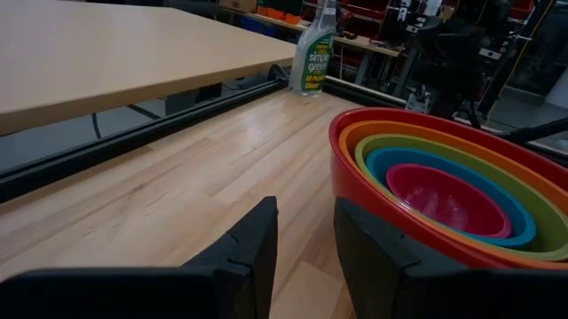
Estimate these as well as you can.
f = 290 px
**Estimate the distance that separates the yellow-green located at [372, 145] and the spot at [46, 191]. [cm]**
33.4 cm.

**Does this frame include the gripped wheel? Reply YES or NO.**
NO.

